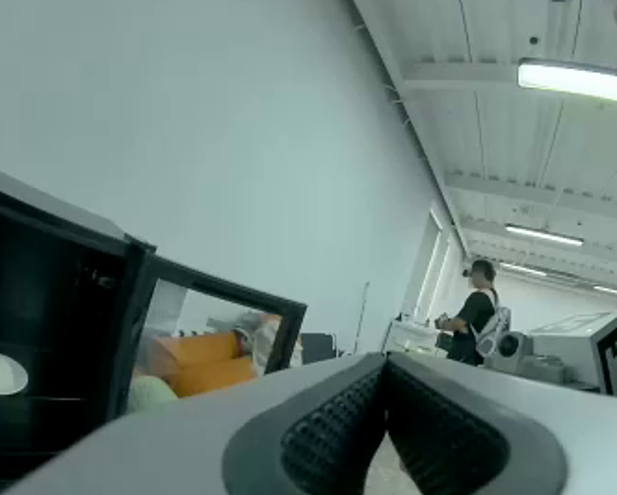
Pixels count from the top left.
Operator: Say the depth of the point at (138, 196). (Unit: cm)
Robot: approx. 104 cm
Operator: Do you think the point at (446, 181) or the point at (428, 67) is closer to the camera?
Robot: the point at (428, 67)
Operator: Given the point at (508, 170) and the point at (575, 356), return the one farther from the camera.
Robot: the point at (508, 170)
